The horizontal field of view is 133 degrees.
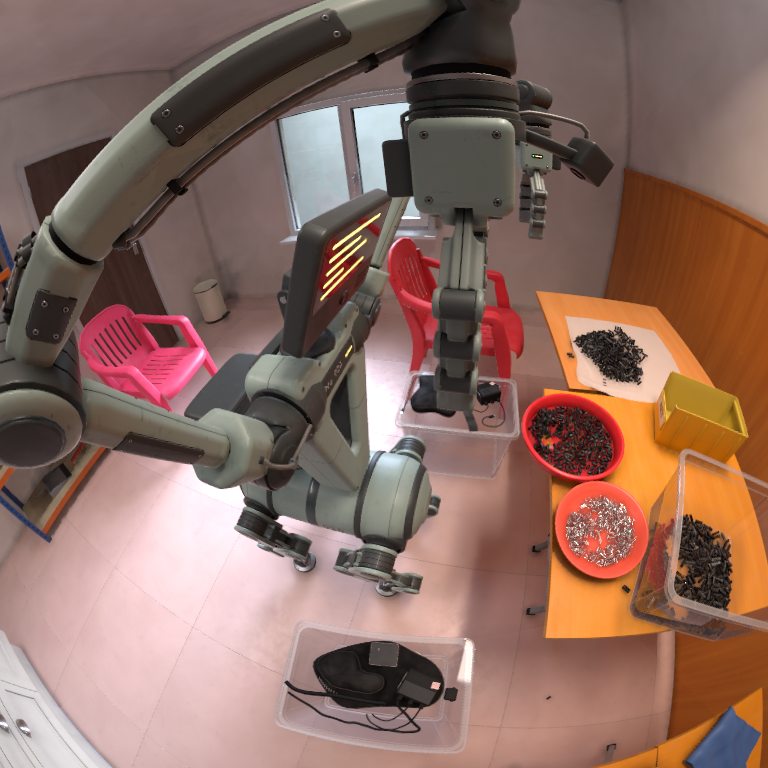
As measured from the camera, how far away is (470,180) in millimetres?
134

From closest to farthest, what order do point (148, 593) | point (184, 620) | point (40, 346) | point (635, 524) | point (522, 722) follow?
point (40, 346) < point (635, 524) < point (522, 722) < point (184, 620) < point (148, 593)

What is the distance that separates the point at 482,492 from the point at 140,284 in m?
2.90

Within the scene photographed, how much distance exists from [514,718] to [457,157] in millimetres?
1355

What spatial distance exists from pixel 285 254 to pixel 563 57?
108.36 inches

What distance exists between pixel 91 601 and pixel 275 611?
41.58 inches

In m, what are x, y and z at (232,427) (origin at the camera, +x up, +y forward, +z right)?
(-0.051, 0.359, -0.178)

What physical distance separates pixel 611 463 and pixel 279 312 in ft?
9.11

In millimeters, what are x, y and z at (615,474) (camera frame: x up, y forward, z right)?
(-195, 575, 499)

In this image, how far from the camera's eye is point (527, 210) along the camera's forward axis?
0.54 m

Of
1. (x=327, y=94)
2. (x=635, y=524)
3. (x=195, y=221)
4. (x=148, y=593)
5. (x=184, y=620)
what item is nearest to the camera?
(x=635, y=524)

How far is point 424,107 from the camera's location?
0.413 ft

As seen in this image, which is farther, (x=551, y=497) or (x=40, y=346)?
(x=551, y=497)

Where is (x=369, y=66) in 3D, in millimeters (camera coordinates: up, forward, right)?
(158, 111, -7)

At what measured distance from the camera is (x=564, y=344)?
0.93m

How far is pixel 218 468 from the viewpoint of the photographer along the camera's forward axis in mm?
349

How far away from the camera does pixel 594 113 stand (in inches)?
52.52

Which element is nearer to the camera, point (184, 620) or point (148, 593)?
point (184, 620)

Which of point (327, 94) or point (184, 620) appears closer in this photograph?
point (184, 620)

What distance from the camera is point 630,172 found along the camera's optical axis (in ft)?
4.66

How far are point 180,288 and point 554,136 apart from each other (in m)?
3.29

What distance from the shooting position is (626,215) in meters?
1.62

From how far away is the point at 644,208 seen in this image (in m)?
1.35
